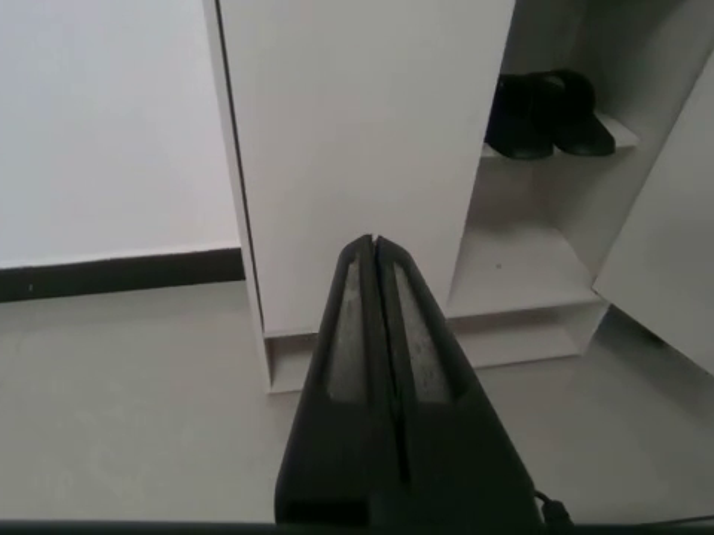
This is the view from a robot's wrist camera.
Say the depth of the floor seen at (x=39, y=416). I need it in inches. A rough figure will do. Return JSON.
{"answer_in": 30}
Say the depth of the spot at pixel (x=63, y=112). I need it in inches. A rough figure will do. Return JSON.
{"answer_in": 29}
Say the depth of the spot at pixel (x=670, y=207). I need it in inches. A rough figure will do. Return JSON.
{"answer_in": 26}
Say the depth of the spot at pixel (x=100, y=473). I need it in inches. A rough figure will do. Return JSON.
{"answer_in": 28}
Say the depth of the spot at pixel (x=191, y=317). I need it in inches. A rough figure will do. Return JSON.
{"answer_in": 36}
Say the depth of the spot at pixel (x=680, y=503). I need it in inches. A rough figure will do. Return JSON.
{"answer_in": 29}
